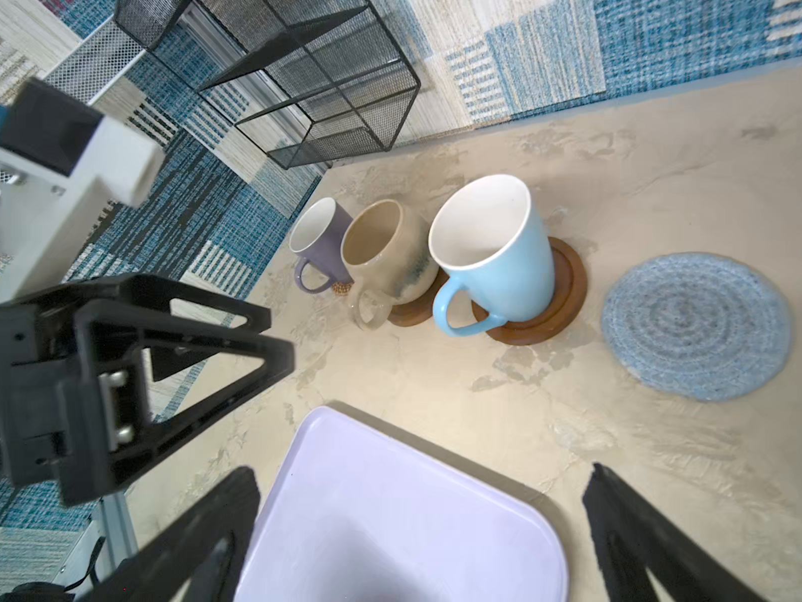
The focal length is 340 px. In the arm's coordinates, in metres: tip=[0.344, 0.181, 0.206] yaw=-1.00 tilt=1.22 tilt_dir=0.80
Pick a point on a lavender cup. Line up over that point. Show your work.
Lavender cup: at (317, 241)
Spot straight below the gripper: (576, 545)
Offset right in the picture ~ -0.211 m
Offset up in the picture ~ 0.305 m
Picture right, in the arm's axes = (cos(yaw), sin(yaw)) = (cos(-1.00), sin(-1.00)) = (0.540, -0.841)
Picture up, in the arm's axes = (-sin(yaw), cos(yaw)) = (0.841, 0.540)
Move = offset right * picture right + offset up * picture up = -0.211 * (0.540, -0.841) + 0.305 * (0.841, 0.540) = (0.143, 0.342) m
New position = tip + move = (0.344, 0.181) + (0.143, 0.342) = (0.487, 0.523) m
Distance to move = sqrt(0.143**2 + 0.342**2) = 0.371 m
Lined up before the move (within 0.02 m)? 0.371 >= 0.02, so no
